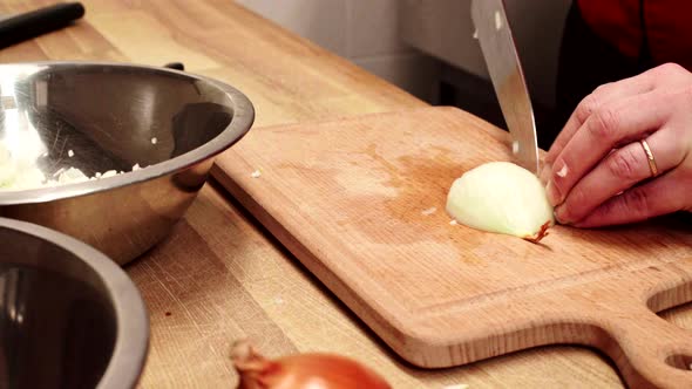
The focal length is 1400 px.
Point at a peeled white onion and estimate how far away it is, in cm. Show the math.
Location: (501, 200)
Edges: (449, 189), (553, 216)
Span in the image = √((553 - 449)² + (216 - 189)²) = 107 px
Actual span ≈ 6.5 cm
Depth = focal length × actual span / span in the image = 1400 × 6.5 / 107 = 85.0 cm
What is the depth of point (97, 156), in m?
0.877
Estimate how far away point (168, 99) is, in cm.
87.2
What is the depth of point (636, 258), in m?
0.811
